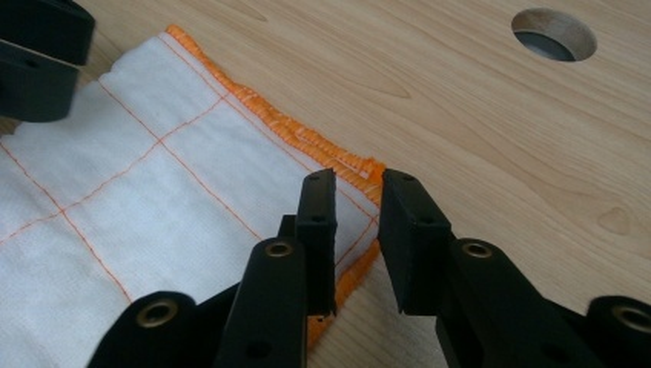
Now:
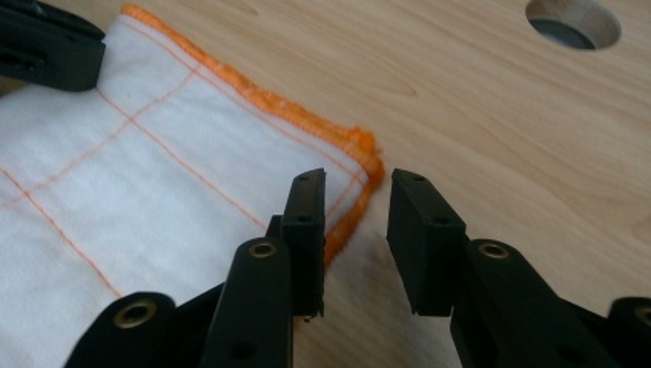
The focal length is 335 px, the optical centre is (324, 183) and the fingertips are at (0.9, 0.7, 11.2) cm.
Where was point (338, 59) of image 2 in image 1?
[340, 63]
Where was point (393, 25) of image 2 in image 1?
[391, 34]
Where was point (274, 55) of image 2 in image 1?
[281, 59]
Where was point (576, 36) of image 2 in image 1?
[558, 47]
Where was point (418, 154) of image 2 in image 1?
[410, 150]
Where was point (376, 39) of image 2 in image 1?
[375, 46]
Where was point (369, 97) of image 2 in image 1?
[367, 98]
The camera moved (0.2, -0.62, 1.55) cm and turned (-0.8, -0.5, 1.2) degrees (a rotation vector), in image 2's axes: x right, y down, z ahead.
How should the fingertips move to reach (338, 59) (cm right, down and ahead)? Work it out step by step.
Match in image 1: (340, 63)
Lens distortion: small
With the camera's turn undone = (340, 63) rotated by (0.8, 0.5, -1.2) degrees = (340, 57)
Disparity in x = 340 − 338 = 2 px, too small to triangulate
Depth by eye ≈ 16.6 cm
Right of the camera = (x − centre x) × depth / focal length = (338 − 324) × 16.6 / 335 = 0.7 cm
Down from the camera = (y − centre y) × depth / focal length = (59 − 183) × 16.6 / 335 = -6.1 cm
Offset = (right, down, depth) − fingertips = (0.7, -6.1, 16.6) − (0.9, 0.7, 11.2) = (-0.2, -6.8, 5.4) cm
Would closing now pinch that exact spot? no
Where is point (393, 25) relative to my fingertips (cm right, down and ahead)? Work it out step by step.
Match in image 1: (391, 34)
Lens distortion: small
With the camera's turn undone = (391, 34) rotated by (0.8, 0.5, -1.2) degrees = (391, 27)
Disparity in x = 391 − 393 = -2 px, too small to triangulate
Depth by eye ≈ 17.9 cm
Right of the camera = (x − centre x) × depth / focal length = (393 − 324) × 17.9 / 335 = 3.7 cm
Down from the camera = (y − centre y) × depth / focal length = (25 − 183) × 17.9 / 335 = -8.4 cm
Offset = (right, down, depth) − fingertips = (3.7, -8.4, 17.9) − (0.9, 0.7, 11.2) = (2.8, -9.1, 6.7) cm
Would closing now pinch that exact spot? no
